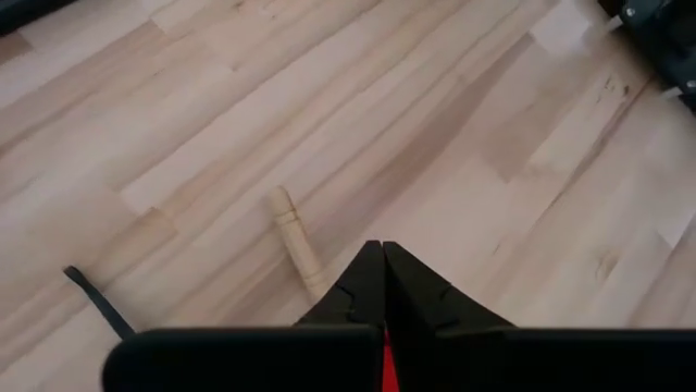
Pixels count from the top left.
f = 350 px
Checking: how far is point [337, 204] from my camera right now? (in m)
Roughly 0.287m from the viewpoint.
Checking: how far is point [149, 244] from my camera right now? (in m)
Roughly 0.245m from the viewpoint.
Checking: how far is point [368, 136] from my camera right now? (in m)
Roughly 0.305m from the viewpoint.
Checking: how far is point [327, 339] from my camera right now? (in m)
Roughly 0.037m from the viewpoint.
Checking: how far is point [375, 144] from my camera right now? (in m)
Roughly 0.305m from the viewpoint.
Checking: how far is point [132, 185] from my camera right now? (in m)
Roughly 0.249m from the viewpoint.
